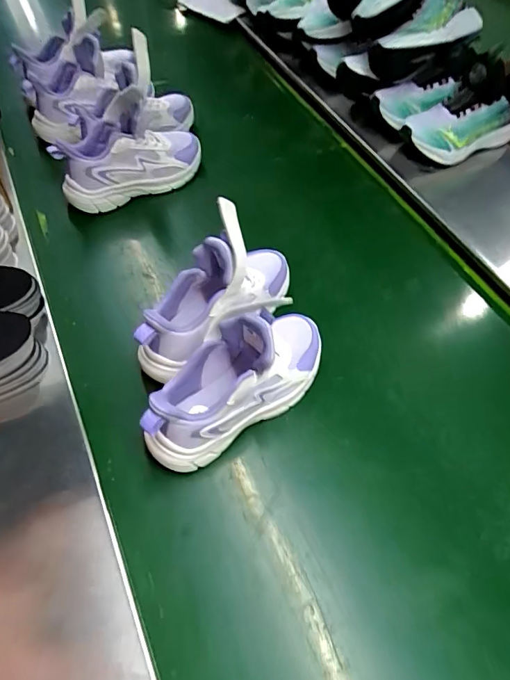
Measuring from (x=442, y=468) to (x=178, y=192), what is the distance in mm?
549

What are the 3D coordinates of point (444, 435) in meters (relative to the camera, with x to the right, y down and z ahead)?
(0.200, 0.101, 0.471)

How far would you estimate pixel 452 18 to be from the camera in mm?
691

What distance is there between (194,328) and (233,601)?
0.26m

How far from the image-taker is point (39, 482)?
16.81 inches

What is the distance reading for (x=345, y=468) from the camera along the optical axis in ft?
1.52

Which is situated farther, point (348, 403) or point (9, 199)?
point (9, 199)

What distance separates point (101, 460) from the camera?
47.0cm

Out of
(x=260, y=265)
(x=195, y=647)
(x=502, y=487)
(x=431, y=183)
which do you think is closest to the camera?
(x=195, y=647)

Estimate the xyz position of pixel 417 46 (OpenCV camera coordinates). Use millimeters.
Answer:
(246, -442, 673)

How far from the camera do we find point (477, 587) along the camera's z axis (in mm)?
417

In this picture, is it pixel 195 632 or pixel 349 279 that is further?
pixel 349 279

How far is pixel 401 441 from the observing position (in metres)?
0.47

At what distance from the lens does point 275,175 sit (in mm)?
800

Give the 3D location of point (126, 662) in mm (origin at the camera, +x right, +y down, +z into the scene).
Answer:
(-102, 254, 352)

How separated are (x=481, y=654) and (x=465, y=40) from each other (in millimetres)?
841

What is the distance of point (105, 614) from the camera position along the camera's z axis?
367 millimetres

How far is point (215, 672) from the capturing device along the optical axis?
37.7 centimetres

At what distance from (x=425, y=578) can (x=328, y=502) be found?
0.11 metres

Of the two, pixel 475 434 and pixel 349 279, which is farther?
pixel 349 279

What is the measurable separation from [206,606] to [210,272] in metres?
0.34

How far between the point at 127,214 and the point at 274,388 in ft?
1.30

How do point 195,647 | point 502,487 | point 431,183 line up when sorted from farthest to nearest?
point 431,183
point 502,487
point 195,647
